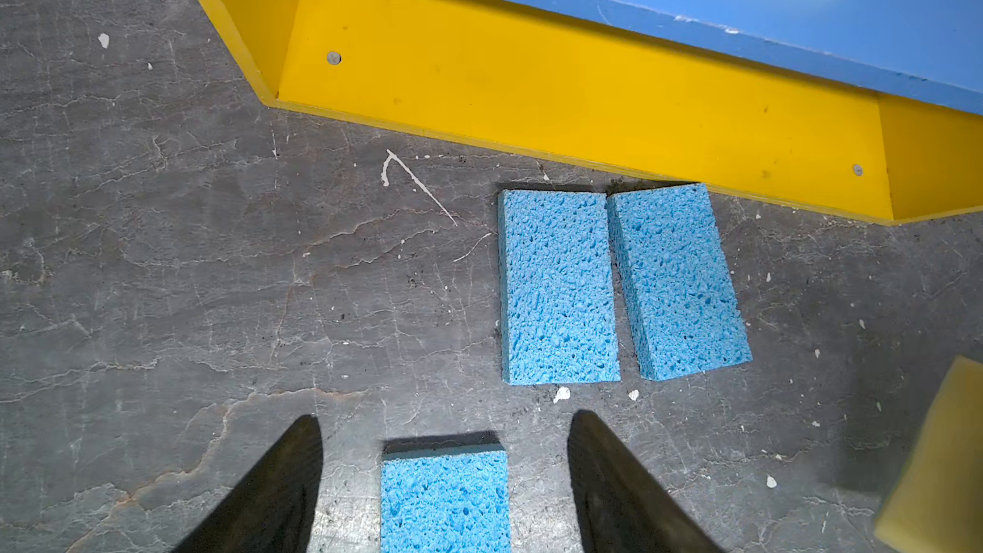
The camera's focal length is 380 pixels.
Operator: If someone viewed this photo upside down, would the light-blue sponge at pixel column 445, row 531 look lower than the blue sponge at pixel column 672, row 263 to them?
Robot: No
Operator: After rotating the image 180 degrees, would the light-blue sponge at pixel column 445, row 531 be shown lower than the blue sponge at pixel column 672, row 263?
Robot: No
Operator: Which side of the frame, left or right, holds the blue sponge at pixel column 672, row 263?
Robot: Right
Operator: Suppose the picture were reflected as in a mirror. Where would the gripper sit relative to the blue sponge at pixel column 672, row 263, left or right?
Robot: Right
